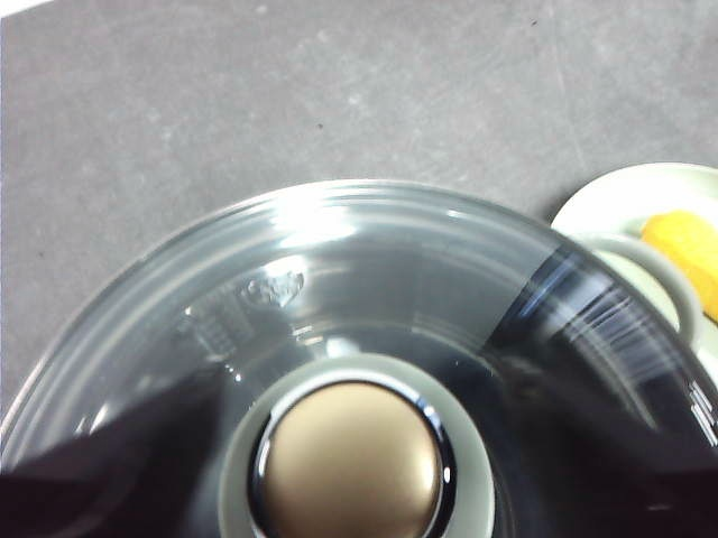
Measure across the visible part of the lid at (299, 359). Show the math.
True size ≈ 21.9 cm
Edge pixels: (44, 359), (695, 359)
Size in the image = 695 − 44 = 651 px
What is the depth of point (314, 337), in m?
0.20
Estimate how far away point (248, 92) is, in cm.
43.5
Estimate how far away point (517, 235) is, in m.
0.19
